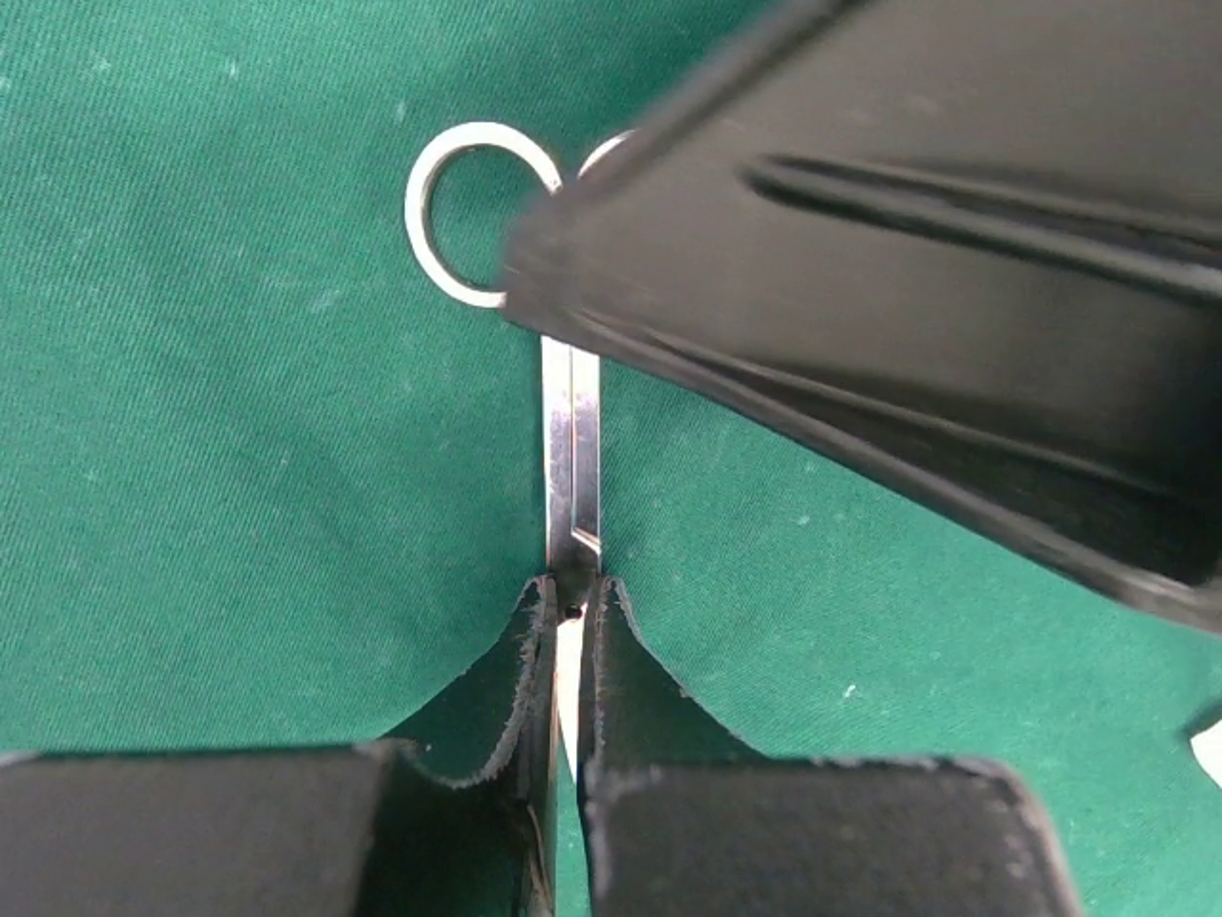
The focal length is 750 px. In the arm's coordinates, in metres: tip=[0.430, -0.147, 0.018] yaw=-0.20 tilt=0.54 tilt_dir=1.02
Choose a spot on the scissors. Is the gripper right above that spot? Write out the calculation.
Scissors: pixel (569, 371)
Going straight down, the gripper lands at: (581, 584)
Gap right in the picture ≈ -0.003 m
Gap up in the picture ≈ 0.043 m
Picture right, in the arm's axes = (cos(yaw), sin(yaw)) = (cos(-0.20), sin(-0.20)) = (0.980, -0.199)
Picture up, in the arm's axes = (-sin(yaw), cos(yaw)) = (0.199, 0.980)
Move = gap right × picture right + gap up × picture up = -0.003 × (0.980, -0.199) + 0.043 × (0.199, 0.980) = (0.006, 0.043) m
Goal = tip + move = (0.430, -0.147) + (0.006, 0.043) = (0.436, -0.104) m
Distance to move = √(0.006² + 0.043²) = 0.043 m
Lined up (within 0.02 m)? 0.043 ≥ 0.02, so no
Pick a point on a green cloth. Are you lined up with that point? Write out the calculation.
Green cloth: pixel (273, 488)
Going straight down, the gripper lands at: (581, 584)
Gap right in the picture ≈ -0.054 m
Gap up in the picture ≈ 0.025 m
Picture right, in the arm's axes = (cos(yaw), sin(yaw)) = (cos(-0.20), sin(-0.20)) = (0.980, -0.199)
Picture up, in the arm's axes = (-sin(yaw), cos(yaw)) = (0.199, 0.980)
Move = gap right × picture right + gap up × picture up = -0.054 × (0.980, -0.199) + 0.025 × (0.199, 0.980) = (-0.048, 0.035) m
Goal = tip + move = (0.430, -0.147) + (-0.048, 0.035) = (0.382, -0.112) m
Distance to move = √((-0.048)² + 0.035²) = 0.059 m
Lined up (within 0.02 m)? 0.059 ≥ 0.02, so no
